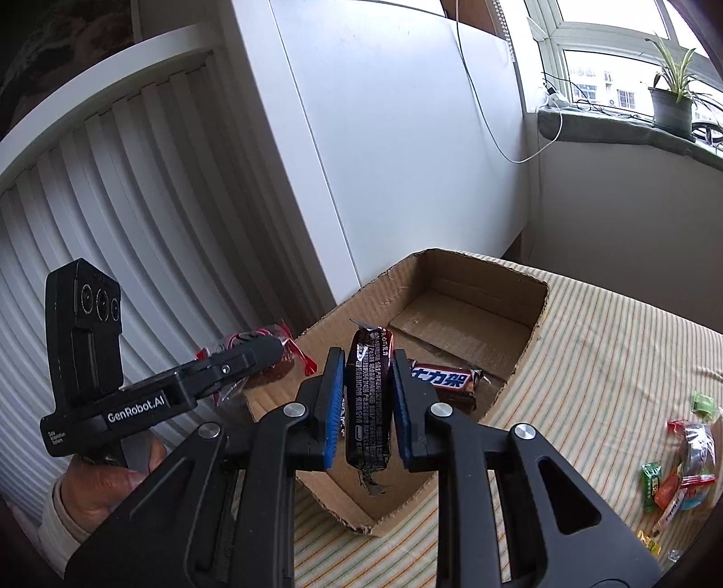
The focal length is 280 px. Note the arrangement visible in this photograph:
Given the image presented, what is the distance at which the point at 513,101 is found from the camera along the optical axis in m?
0.47

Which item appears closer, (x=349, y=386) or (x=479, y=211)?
(x=349, y=386)

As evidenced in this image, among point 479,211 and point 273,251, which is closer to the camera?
point 273,251

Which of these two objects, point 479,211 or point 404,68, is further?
point 479,211

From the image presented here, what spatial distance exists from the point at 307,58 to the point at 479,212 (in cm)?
39.2

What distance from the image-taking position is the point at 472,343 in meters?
0.27

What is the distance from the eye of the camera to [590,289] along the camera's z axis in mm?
266

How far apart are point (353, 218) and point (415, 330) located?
0.14 meters

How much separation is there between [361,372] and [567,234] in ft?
2.54

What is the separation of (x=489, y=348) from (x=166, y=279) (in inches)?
14.88

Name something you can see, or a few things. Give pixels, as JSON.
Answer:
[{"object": "striped cloth", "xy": [610, 362]}, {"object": "potted plant", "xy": [673, 104]}, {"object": "white radiator", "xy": [91, 204]}]

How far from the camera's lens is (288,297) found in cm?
40.3

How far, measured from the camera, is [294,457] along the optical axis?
6.5 cm

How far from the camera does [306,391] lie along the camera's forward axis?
0.301 ft

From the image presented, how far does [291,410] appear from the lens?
0.08 m

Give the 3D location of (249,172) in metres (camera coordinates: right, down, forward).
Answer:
(-0.125, -0.125, 0.272)

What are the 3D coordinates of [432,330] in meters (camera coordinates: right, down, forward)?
(0.076, 0.049, 0.295)

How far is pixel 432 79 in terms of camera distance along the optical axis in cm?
29.8
